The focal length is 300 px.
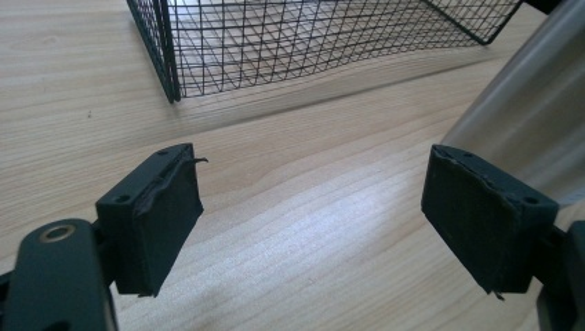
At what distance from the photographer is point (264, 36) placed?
28.0 centimetres

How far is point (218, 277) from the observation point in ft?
0.477

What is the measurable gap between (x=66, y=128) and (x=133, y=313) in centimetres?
12.2

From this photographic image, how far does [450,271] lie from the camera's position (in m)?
0.168

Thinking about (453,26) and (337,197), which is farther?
(453,26)

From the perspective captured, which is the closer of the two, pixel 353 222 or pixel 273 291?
pixel 273 291

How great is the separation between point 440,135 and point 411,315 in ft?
0.477

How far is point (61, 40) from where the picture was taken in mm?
230

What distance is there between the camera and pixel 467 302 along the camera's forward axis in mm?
159

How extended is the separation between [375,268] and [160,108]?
171 millimetres

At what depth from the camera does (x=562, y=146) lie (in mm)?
151

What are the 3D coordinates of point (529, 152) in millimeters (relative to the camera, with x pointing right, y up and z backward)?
(131, 7, -163)

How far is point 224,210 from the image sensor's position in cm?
16.7

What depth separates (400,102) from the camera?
256 mm

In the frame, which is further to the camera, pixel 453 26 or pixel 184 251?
pixel 453 26

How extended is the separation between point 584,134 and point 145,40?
29.1 cm

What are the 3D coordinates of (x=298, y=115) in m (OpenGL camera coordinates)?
(0.006, 0.037, -0.224)

